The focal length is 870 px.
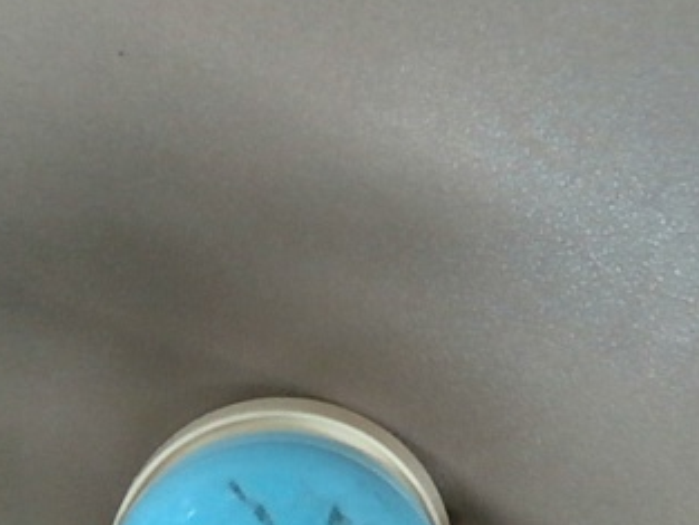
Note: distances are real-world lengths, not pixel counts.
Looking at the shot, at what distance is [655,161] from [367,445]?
2.79 inches

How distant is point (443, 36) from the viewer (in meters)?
0.154

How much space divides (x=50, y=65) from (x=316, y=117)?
5.0 centimetres

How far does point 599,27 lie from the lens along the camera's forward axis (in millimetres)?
152

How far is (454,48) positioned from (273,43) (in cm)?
3.2

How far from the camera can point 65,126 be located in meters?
0.159

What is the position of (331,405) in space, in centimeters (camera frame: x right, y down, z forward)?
(-0.3, 2.6, 15.7)

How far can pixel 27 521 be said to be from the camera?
164 millimetres

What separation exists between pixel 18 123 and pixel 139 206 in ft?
0.090

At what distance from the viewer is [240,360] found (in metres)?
0.160

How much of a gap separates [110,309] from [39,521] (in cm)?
4.4

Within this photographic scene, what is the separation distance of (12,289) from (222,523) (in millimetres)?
67

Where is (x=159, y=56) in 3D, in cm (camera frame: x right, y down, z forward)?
(-3.5, -3.8, 15.8)

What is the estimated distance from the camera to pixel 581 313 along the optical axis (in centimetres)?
15.6

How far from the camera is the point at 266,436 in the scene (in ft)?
0.452

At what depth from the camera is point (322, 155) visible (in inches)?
6.17

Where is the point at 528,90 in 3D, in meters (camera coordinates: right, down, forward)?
(0.032, -0.030, 0.153)

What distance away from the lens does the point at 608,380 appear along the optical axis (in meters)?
0.156
